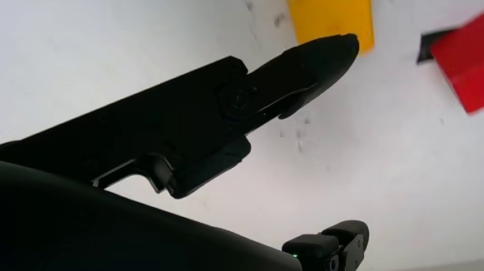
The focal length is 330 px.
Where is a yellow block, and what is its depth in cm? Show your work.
Position in the image: (326, 6)
Endpoints: (291, 14), (371, 14)
Size in the image = 371 - 291 = 80 px
Actual size ≈ 4.7 cm
Distance = focal length × actual size / size in the image = 330 × 4.7 / 80 = 19.4 cm
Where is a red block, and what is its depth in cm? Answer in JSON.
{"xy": [480, 58], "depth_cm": 23.5}
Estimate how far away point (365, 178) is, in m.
0.42
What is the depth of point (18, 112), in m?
0.29
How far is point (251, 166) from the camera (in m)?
0.39
